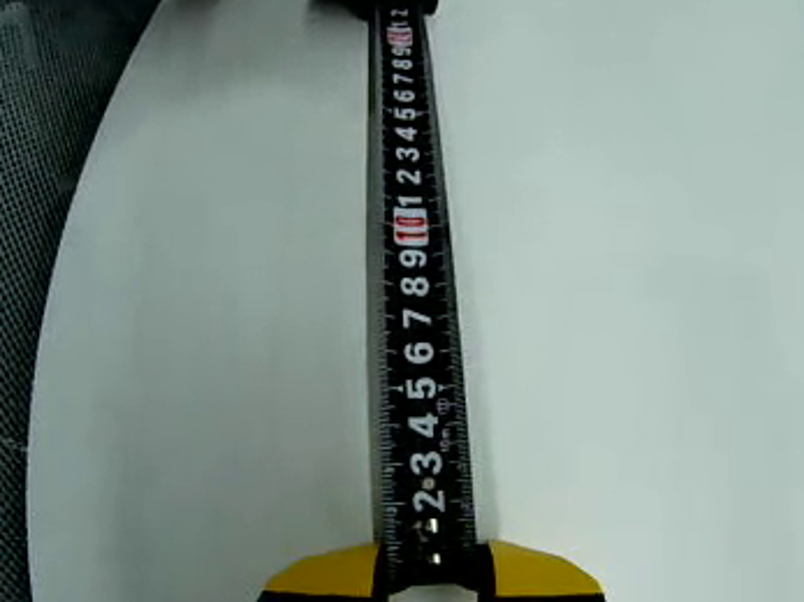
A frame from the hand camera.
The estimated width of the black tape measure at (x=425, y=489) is 0.021 m.
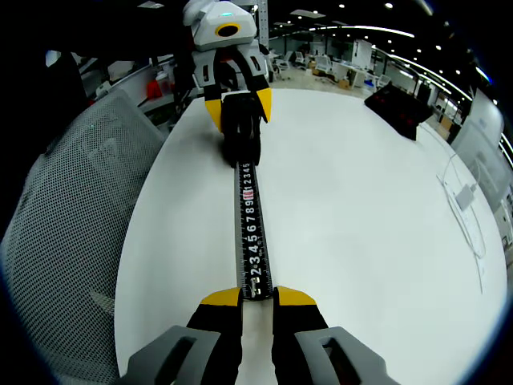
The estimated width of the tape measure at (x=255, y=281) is 0.026 m.
